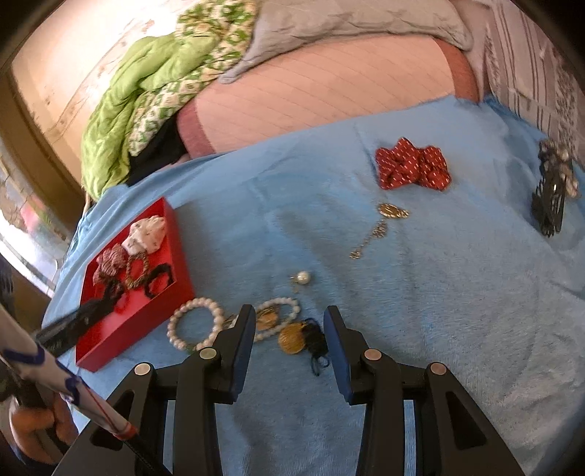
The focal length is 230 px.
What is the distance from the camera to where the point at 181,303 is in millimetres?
226

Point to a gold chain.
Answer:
(376,231)

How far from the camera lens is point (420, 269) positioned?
0.169 metres

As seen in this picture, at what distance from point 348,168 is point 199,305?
0.253 m

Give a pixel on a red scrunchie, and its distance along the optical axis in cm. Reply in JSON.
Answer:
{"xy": [411, 168], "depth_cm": 20.2}

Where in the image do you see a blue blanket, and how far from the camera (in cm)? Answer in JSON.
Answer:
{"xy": [457, 293], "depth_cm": 14.3}

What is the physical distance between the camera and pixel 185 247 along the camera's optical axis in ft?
0.981

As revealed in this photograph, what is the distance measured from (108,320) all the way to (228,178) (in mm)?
326

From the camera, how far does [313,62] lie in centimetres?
35.6

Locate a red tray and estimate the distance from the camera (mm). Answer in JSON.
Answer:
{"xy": [110, 346], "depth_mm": 201}

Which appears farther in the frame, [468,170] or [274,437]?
[468,170]

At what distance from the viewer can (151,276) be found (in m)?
0.269

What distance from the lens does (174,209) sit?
38.5cm

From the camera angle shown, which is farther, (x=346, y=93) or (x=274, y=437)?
(x=346, y=93)

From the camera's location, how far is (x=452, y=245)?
168 mm

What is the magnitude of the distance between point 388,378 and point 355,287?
0.408 ft

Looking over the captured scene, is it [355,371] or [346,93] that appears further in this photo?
[346,93]

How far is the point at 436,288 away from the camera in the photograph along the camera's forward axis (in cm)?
15.3

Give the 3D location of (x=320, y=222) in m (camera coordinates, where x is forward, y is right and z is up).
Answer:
(0.241, 0.034, 0.033)

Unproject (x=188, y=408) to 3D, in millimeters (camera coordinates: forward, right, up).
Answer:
(48, -29, -45)

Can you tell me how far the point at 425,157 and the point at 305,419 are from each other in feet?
0.911
